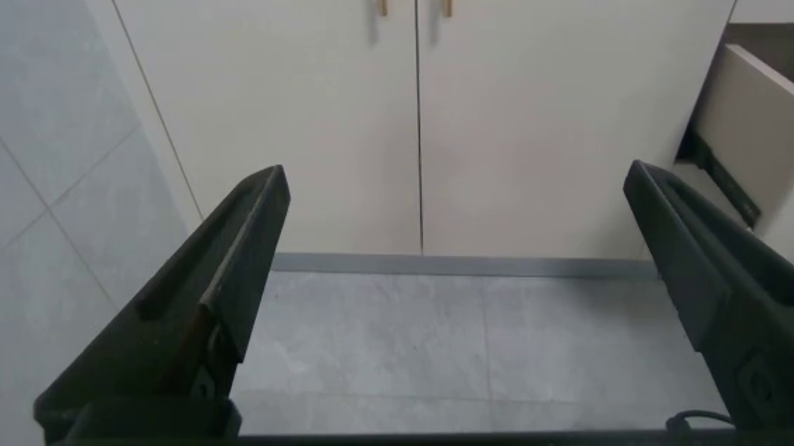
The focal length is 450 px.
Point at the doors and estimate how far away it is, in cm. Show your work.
Pixel: (541, 80)
Edge pixels: (420, 99), (696, 99)
Span in pixels = 696 - 420 = 276 px
Physical span ~ 40.0 cm
Distance = focal length * physical span / span in pixels = 450 * 40.0 / 276 = 65.2 cm
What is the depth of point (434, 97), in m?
0.66
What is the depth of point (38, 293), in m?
0.54
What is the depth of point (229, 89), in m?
0.67
